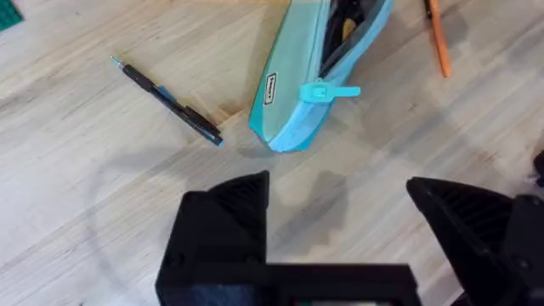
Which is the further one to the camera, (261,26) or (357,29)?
(261,26)

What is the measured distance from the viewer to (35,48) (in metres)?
0.317

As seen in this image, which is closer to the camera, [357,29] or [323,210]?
[357,29]

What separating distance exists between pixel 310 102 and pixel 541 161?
40.0 centimetres

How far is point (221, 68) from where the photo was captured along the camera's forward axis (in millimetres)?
359

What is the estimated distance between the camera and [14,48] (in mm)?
312

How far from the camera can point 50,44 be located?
0.320 meters

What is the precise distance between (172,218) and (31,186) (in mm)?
139

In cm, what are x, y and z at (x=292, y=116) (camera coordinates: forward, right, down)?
(29.1, 2.2, -3.7)

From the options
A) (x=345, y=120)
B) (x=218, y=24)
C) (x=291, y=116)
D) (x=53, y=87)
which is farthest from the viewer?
(x=345, y=120)

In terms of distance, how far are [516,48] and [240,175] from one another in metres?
0.455

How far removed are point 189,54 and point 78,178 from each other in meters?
0.177

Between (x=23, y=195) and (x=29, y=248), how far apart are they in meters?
0.052

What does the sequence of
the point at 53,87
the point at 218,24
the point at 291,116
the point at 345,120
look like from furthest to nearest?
the point at 345,120, the point at 218,24, the point at 53,87, the point at 291,116

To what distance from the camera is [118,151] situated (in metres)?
0.327

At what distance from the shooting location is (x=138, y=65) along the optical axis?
33.9 cm

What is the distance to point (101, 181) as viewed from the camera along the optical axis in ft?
1.055

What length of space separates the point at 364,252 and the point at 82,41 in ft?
1.312

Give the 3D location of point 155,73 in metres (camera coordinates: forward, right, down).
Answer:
(0.342, -0.125, -0.092)

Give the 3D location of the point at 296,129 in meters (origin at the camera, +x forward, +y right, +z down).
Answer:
(0.313, 0.027, -0.027)

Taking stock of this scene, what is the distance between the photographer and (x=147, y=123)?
336mm

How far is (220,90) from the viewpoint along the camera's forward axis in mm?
357

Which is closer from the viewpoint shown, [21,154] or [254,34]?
[21,154]
